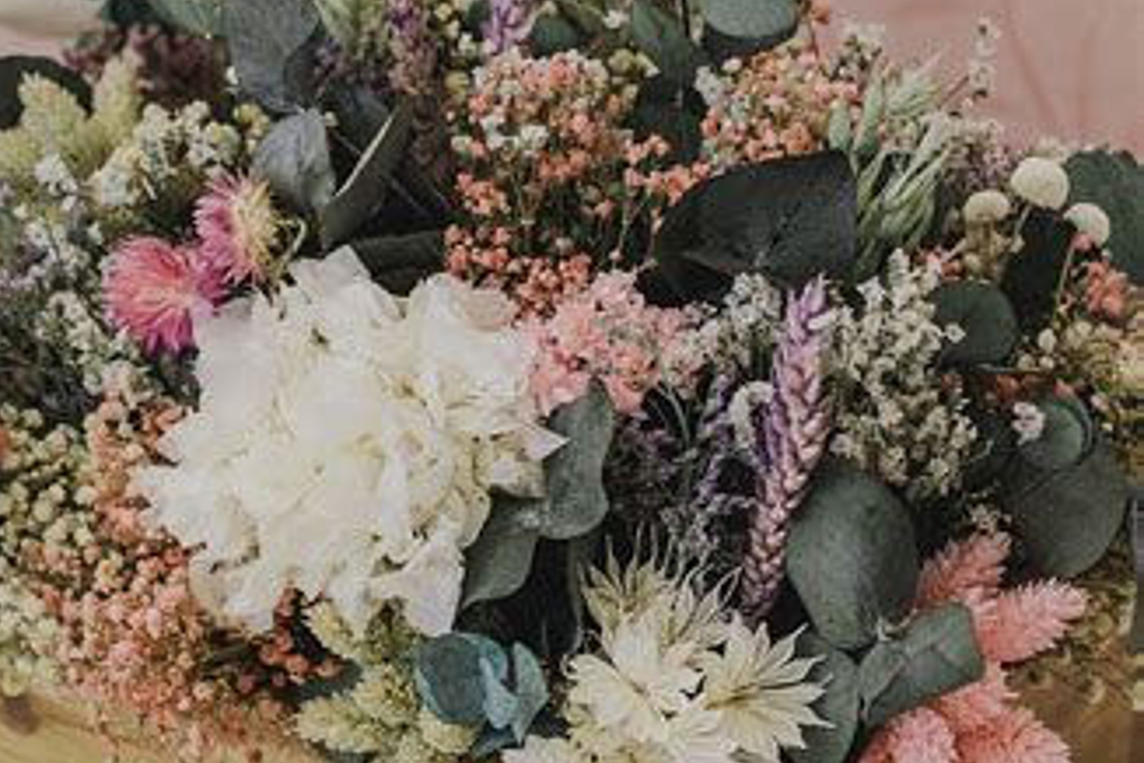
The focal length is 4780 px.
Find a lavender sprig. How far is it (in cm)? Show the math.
Position in the image: (788, 442)
Endpoints: (757, 621), (816, 278)
Size in the image = sqrt((816 - 757)**2 + (621 - 278)**2) = 348 px
Physical size ~ 8.5 cm
Depth = focal length * physical size / size in the image = 4780 * 8.5 / 348 = 116.8 cm
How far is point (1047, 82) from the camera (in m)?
1.587
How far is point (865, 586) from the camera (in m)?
1.171
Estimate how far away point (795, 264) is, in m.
1.206
